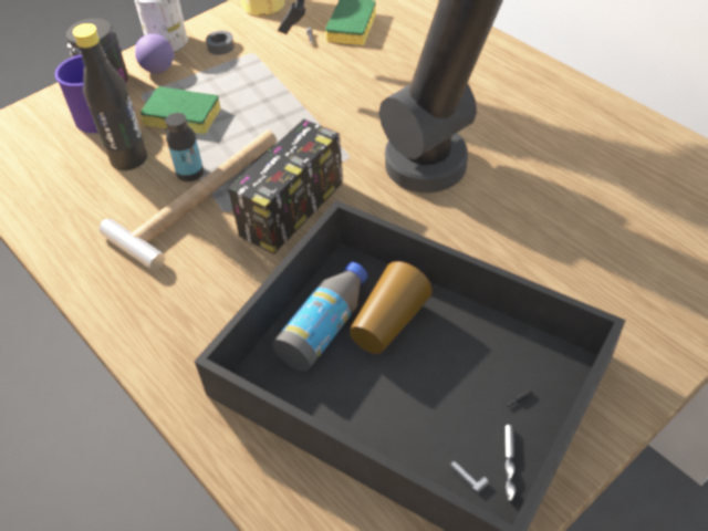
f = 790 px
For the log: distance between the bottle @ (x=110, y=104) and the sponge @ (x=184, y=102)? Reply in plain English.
My estimate is 6.9in.

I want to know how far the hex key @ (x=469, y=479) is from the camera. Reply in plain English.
The hex key @ (x=469, y=479) sits about 33.8in away.

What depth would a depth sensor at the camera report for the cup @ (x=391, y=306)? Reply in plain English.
37.5in from the camera.

